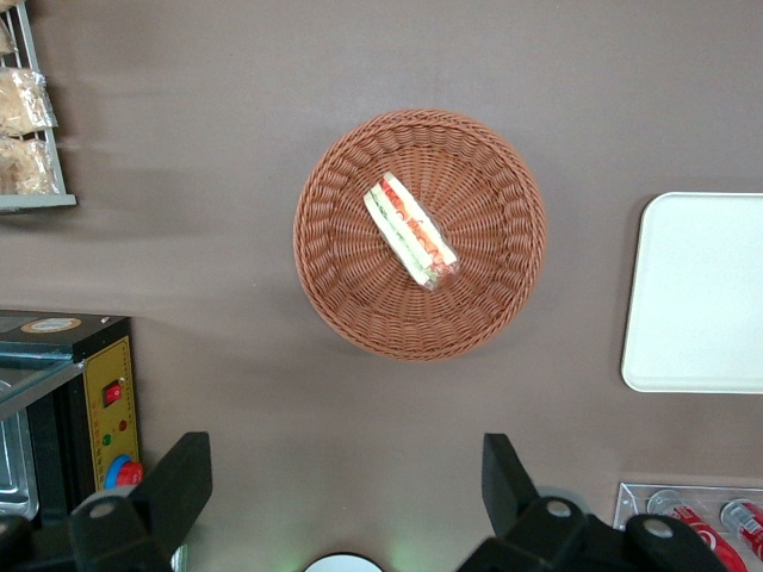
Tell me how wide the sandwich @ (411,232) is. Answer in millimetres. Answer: 49 millimetres
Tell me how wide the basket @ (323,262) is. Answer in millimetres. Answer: 290 millimetres
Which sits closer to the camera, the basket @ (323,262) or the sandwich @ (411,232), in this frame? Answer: the sandwich
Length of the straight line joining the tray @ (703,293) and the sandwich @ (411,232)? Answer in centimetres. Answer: 40.6 centimetres
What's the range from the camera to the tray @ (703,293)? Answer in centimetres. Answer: 59.7 centimetres
